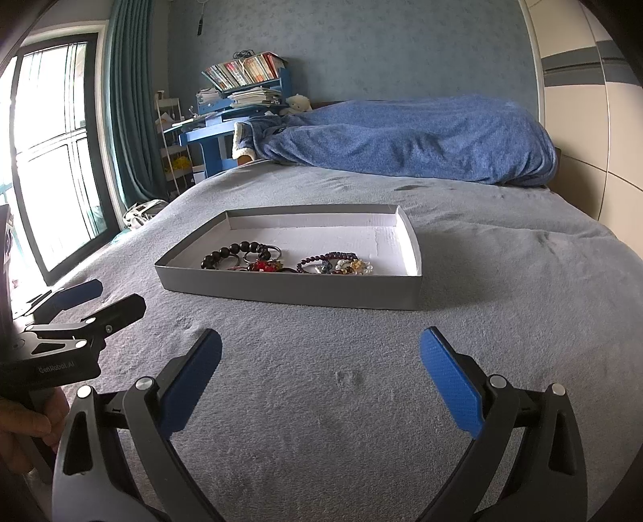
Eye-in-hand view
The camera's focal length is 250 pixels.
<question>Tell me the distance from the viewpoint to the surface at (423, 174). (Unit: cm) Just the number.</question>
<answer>80.2</answer>
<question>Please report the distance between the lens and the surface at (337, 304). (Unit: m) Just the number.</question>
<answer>0.221</answer>
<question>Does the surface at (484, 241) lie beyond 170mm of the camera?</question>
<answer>yes</answer>
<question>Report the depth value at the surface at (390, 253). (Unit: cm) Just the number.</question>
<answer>29.6</answer>
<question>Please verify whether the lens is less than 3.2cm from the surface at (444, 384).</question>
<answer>no</answer>
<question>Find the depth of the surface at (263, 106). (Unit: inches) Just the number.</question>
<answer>45.0</answer>
